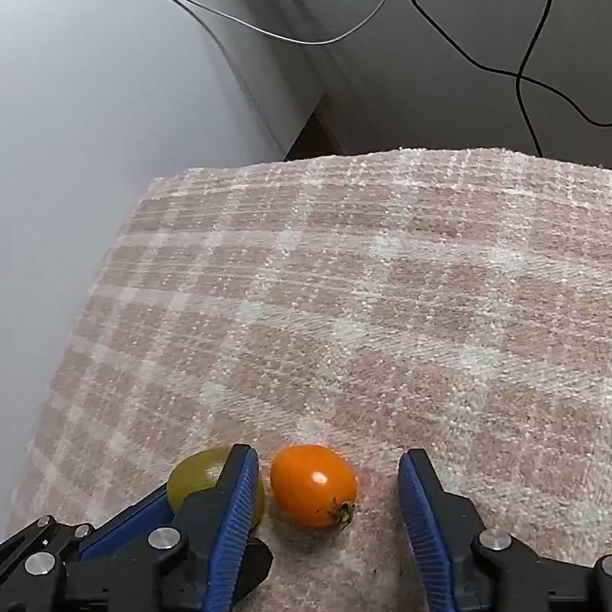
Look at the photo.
To approach the green fruit located at 200,470 from the side away from the small orange fruit located at 314,486, do I come in from the right or left, in the camera view?
[A] left
[B] right
A
Taking x as the pixel column, increasing rightward, which object would argmin over x return: the green fruit located at 200,470 or the small orange fruit located at 314,486?
[A] the green fruit
[B] the small orange fruit
A
